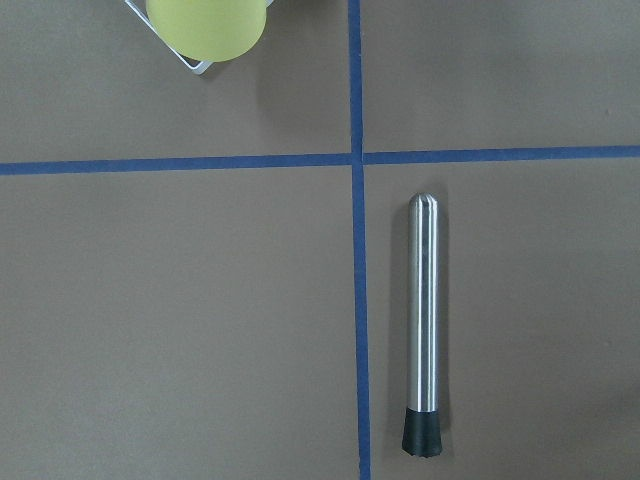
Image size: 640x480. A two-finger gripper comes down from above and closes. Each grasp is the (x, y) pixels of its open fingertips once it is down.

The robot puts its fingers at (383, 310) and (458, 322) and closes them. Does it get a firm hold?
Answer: Yes

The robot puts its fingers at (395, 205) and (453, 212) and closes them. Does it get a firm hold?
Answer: No

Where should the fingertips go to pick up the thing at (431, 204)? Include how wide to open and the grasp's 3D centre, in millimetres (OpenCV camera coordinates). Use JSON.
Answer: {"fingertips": [[392, 321], [449, 322]], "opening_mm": 47, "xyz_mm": [83, 65, 383]}

